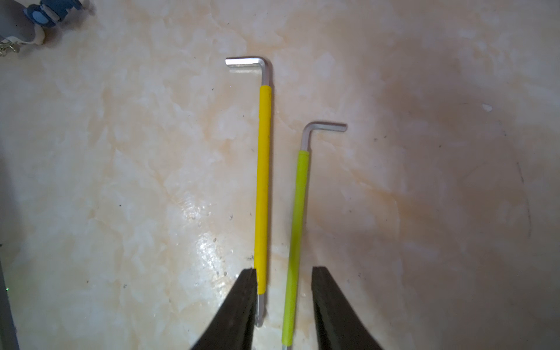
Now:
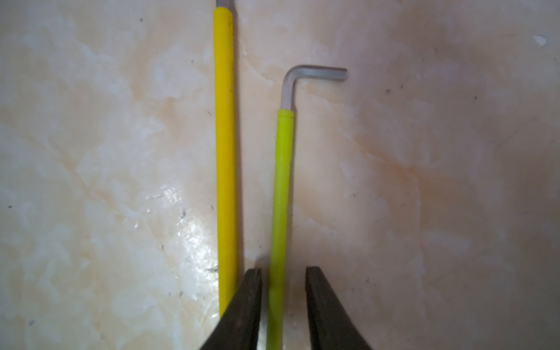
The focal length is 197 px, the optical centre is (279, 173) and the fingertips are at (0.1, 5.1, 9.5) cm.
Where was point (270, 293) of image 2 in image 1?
[288, 277]
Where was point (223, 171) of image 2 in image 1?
[261, 189]
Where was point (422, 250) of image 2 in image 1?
[401, 256]
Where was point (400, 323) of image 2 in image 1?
[384, 309]
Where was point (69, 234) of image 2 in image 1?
[155, 226]
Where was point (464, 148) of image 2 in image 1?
[431, 182]
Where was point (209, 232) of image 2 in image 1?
[248, 231]
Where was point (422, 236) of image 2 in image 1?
[401, 245]
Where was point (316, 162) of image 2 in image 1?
[323, 186]
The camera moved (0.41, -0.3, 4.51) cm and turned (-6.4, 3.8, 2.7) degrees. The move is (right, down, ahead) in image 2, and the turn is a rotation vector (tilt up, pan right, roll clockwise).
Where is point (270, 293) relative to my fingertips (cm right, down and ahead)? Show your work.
Match in image 1: (288, 277)
Lens distortion: small
Corrected for the turn = (288, 277) rotated by (6.4, -3.8, -2.7) degrees = (279, 250)
Disparity in y = 250 − 293 = -43 px
Pixels from centre = 250 − 173 = 77 px
Depth = (focal length × move down − pixels from centre × move ahead) / disparity = (197 × (-0.3) − 77 × 4.51) / (-43) = (-59.1 − 347.27) / (-43) = -406.37 / (-43) = 9.5 cm
Right of the camera ≈ -0.4 cm
Down from the camera ≈ 5.4 cm
Offset = (right, down, depth) − fingertips = (-0.4, 5.4, 9.5) − (0.1, 5.1, 9.5) = (-0.5, 0.3, 0.0) cm
If I closed now, would that point be between the fingertips? yes
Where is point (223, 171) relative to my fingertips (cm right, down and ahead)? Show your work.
Match in image 1: (261, 189)
Lens distortion: small
Corrected for the turn = (261, 189) rotated by (6.4, -3.8, -2.7) degrees = (248, 168)
Disparity in x = 248 − 223 = 25 px
Pixels from centre = 248 − 279 = -31 px
Depth = (focal length × move right − pixels from centre × move ahead) / disparity = (197 × 0.41 − (-31) × 4.51) / 25 = (80.77 − (-139.81)) / 25 = 220.58 / 25 = 8.8 cm
Right of the camera = (x − centre x) × depth / focal length = (223 − 279) × 8.8 / 197 = -2.5 cm
Down from the camera = (y − centre y) × depth / focal length = (171 − 173) × 8.8 / 197 = -0.1 cm
Offset = (right, down, depth) − fingertips = (-2.5, -0.1, 8.8) − (0.1, 5.1, 9.5) = (-2.6, -5.2, -0.7) cm
If I closed now, would that point be between the fingertips? no
